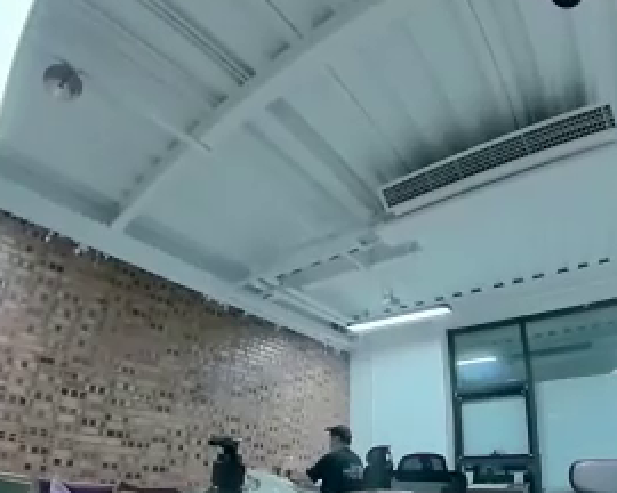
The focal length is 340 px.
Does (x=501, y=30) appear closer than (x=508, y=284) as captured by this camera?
Yes

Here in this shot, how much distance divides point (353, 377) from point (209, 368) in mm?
2975

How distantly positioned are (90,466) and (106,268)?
1.902m

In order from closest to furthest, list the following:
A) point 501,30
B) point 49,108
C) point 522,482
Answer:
1. point 501,30
2. point 49,108
3. point 522,482

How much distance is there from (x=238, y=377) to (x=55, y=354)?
84.48 inches

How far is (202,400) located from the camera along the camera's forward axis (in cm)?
348.9

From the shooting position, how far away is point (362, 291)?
481.7cm

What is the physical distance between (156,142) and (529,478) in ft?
18.423

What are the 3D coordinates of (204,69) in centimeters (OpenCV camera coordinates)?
(-69.4, -120.9, 223.6)

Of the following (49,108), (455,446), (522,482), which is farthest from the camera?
(455,446)

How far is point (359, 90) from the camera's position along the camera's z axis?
234.2 cm

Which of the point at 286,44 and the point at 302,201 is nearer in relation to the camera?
the point at 286,44

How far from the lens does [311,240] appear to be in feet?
12.673

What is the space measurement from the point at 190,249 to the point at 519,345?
4735 millimetres

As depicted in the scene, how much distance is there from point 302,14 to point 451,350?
4846 millimetres

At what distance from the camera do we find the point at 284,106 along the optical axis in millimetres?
2488

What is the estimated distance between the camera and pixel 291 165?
9.676 ft

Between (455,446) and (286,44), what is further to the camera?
(455,446)

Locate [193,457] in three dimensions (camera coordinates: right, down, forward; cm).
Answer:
(-129.2, 222.1, 311.9)

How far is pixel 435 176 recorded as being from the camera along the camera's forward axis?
247.8 cm

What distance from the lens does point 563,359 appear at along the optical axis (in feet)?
12.620

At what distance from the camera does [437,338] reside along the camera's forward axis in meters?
5.094

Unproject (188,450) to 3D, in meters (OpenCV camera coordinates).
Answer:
(-1.330, 2.131, 3.117)
